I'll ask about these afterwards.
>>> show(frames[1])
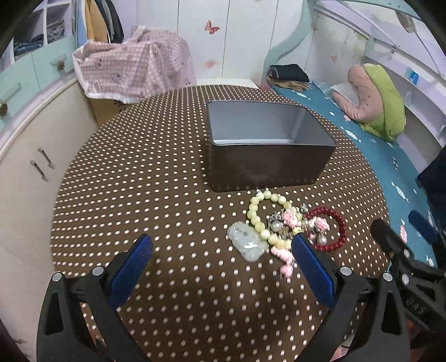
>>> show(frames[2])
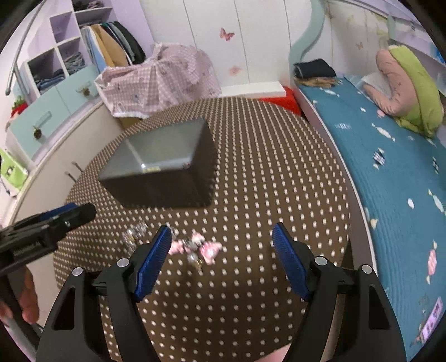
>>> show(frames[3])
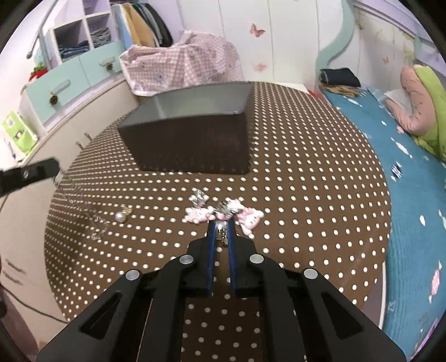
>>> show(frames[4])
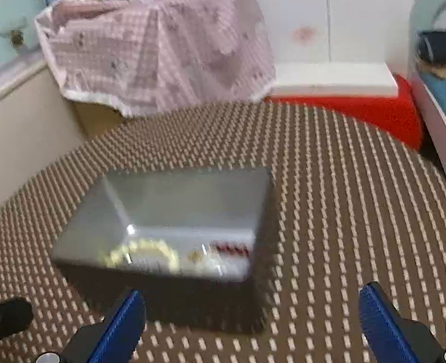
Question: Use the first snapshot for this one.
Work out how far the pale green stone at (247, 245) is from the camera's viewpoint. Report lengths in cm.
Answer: 15.7

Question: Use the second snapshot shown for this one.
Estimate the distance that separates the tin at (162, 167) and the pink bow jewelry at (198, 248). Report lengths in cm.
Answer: 9.1

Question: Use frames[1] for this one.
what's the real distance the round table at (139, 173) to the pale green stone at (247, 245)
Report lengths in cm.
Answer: 16.5

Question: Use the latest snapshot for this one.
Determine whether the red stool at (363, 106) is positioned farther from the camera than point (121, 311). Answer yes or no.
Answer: Yes.

